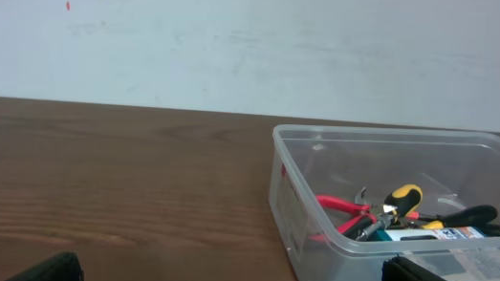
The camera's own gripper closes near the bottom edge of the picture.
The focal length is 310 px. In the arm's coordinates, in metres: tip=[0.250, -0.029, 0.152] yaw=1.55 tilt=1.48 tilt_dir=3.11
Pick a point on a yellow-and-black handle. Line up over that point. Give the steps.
Yellow-and-black handle: pixel (404, 198)
Going straight down, the gripper lands: below the picture
Error right in the picture: about 0.212 m
Error up in the picture: about 0.218 m
Picture right, in the arm's axes = (cos(yaw), sin(yaw)) = (cos(1.55), sin(1.55)) = (0.021, 1.000)
Picture up, in the arm's axes = (-sin(yaw), cos(yaw)) = (-1.000, 0.021)
Move = error right * picture right + error up * picture up = 0.212 * (0.021, 1.000) + 0.218 * (-1.000, 0.021) = (-0.214, 0.217) m
Goal = tip + move = (0.250, -0.029) + (-0.214, 0.217) = (0.036, 0.188) m
Length of the move = sqrt((-0.214)^2 + 0.217^2) = 0.305 m
Lined up to begin with (within 0.02 m)? 0.305 >= 0.02, so no
